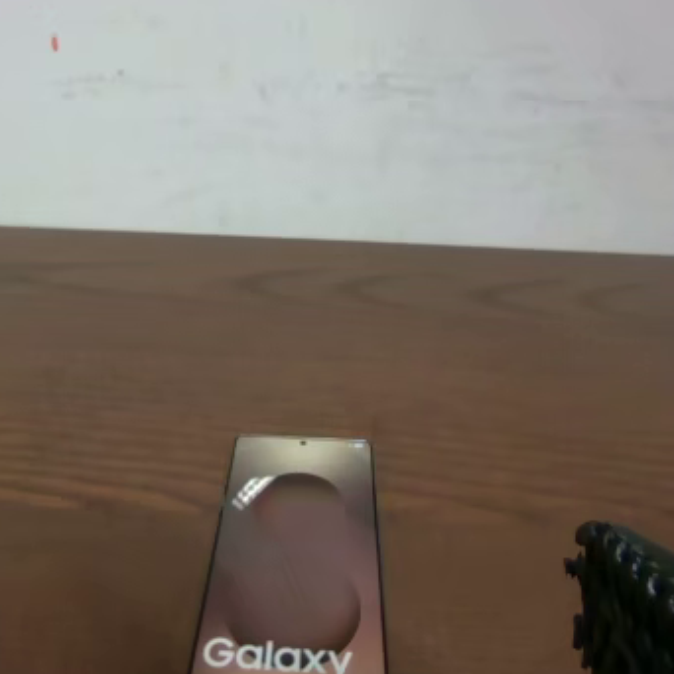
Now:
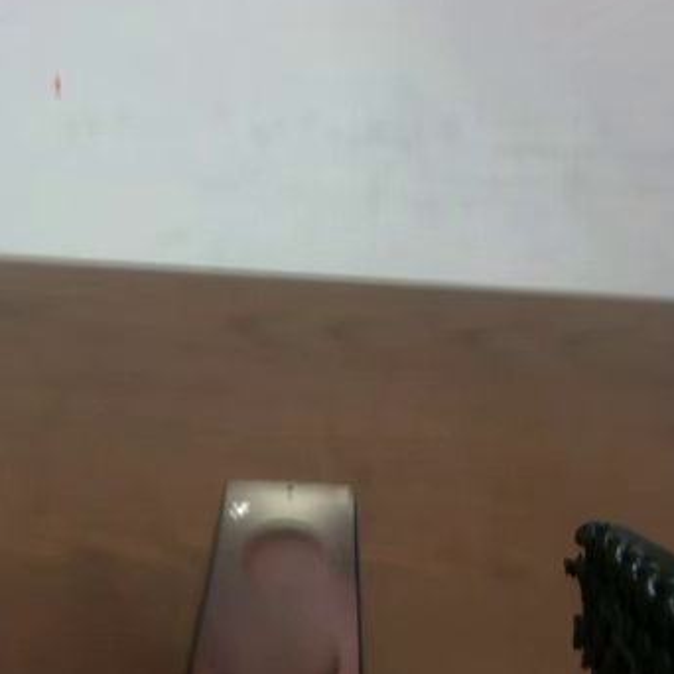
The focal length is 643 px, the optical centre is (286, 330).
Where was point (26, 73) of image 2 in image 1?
[22, 35]
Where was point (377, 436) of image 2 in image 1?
[391, 389]
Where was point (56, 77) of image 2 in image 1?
[52, 38]
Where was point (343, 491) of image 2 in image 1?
[359, 443]
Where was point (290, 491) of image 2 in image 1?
[303, 443]
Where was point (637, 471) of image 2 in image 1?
[663, 419]
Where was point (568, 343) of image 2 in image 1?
[585, 299]
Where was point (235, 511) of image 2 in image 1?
[245, 462]
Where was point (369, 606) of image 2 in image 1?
[389, 552]
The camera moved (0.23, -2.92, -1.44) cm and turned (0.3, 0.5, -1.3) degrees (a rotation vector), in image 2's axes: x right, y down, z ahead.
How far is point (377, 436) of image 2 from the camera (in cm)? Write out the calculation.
Match in image 1: (391, 389)
Lens distortion: small
Corrected for the turn = (391, 389) rotated by (-0.3, -0.5, 1.3) degrees = (384, 395)
Shift in y = 395 − 436 = -41 px
Pixels from centre = 395 − 330 = 65 px
Depth = (focal length × move down − pixels from centre × move ahead) ÷ shift = (643 × (-2.92) − 65 × (-1.44)) ÷ (-41) = (-1877.56 − (-93.6)) ÷ (-41) = -1783.96 ÷ (-41) = 43.5 cm
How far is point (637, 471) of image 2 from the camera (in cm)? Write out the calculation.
Match in image 1: (663, 419)
Lens distortion: small
Corrected for the turn = (663, 419) rotated by (-0.3, -0.5, 1.3) degrees = (654, 430)
Shift in y = 430 − 471 = -41 px
Pixels from centre = 430 − 330 = 100 px
Depth = (focal length × move down − pixels from centre × move ahead) ÷ shift = (643 × (-2.92) − 100 × (-1.44)) ÷ (-41) = (-1877.56 − (-144)) ÷ (-41) = -1733.56 ÷ (-41) = 42.3 cm
